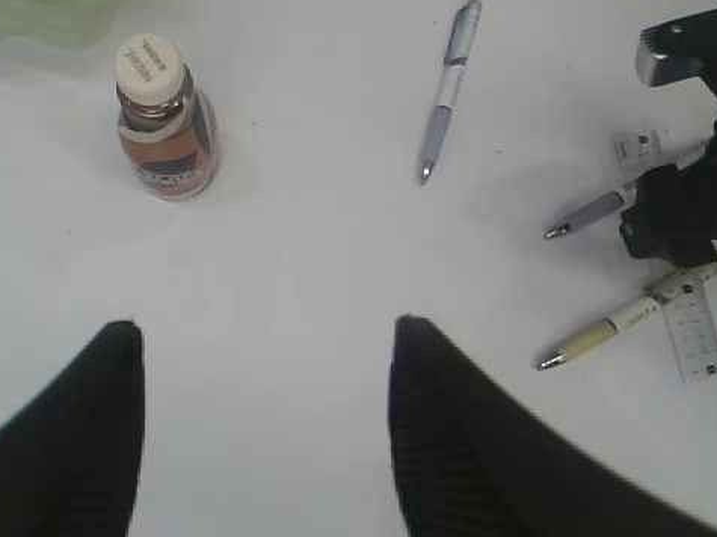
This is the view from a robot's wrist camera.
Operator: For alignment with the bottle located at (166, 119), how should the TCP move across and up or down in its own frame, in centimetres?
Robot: Left: 4.7 cm and down: 3.4 cm.
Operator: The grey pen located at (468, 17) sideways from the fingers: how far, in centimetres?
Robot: Right: 14.6 cm.
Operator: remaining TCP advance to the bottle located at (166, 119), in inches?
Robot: 10.0 in.
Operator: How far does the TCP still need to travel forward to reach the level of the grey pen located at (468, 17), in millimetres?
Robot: 425 mm.
